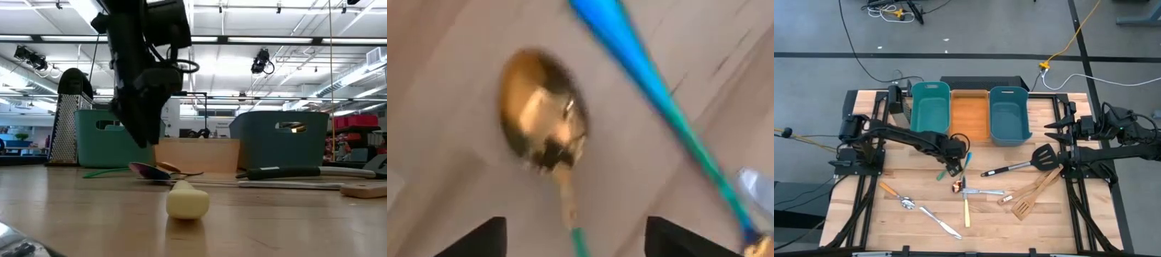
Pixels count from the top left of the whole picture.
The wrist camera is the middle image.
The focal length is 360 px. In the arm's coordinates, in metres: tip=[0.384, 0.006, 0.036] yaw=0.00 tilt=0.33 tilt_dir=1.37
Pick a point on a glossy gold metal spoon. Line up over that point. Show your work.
Glossy gold metal spoon: at (542, 112)
Spot straight below the gripper: (562, 215)
Gap right in the picture ≈ -0.009 m
Gap up in the picture ≈ 0.043 m
Picture right, in the arm's axes = (cos(yaw), sin(yaw)) = (cos(0.00), sin(0.00)) = (1.000, 0.000)
Picture up, in the arm's axes = (-sin(yaw), cos(yaw)) = (0.000, 1.000)
Move = gap right · picture right + gap up · picture up = -0.009 · (1.000, 0.000) + 0.043 · (0.000, 1.000) = (-0.009, 0.043) m
New position = tip + move = (0.384, 0.006) + (-0.009, 0.043) = (0.375, 0.049) m
Distance to move = √((-0.009)² + 0.043²) = 0.044 m
Lined up to begin with (within 0.02 m)? 0.044 ≥ 0.02, so no
